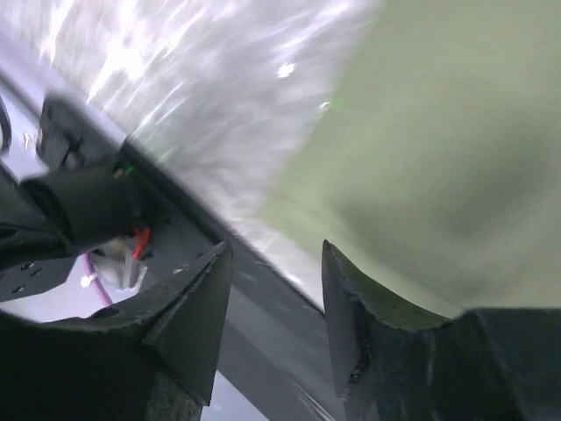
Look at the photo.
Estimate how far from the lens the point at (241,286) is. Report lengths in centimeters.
25.9 centimeters.

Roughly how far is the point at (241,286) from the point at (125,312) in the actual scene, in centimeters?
18.6 centimeters.

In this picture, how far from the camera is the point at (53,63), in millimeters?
280 millimeters.

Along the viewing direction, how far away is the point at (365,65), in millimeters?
177 millimeters.

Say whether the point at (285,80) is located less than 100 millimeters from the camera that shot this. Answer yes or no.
No.

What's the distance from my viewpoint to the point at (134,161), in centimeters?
27.0 centimeters.

